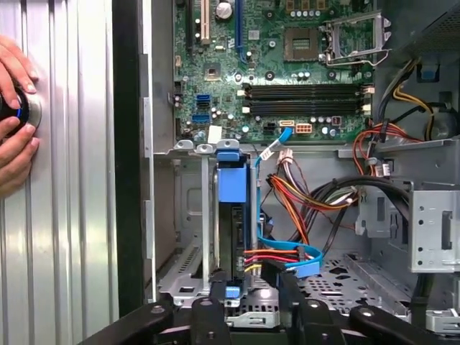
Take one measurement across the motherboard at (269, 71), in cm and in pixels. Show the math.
Real size ≈ 24.4 cm
Edge pixels: (175, 71), (372, 71)
Size in pixels = 372 - 175 = 197 px
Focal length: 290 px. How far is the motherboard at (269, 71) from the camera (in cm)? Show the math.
Distance = focal length · real size / size in pixels = 290 · 24.4 / 197 = 35.9 cm
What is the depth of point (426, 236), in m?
0.206
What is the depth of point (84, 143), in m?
0.389
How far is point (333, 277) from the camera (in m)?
0.307
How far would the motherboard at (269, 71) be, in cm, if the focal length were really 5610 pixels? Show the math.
Distance = focal length · real size / size in pixels = 5610 · 24.4 / 197 = 694.8 cm
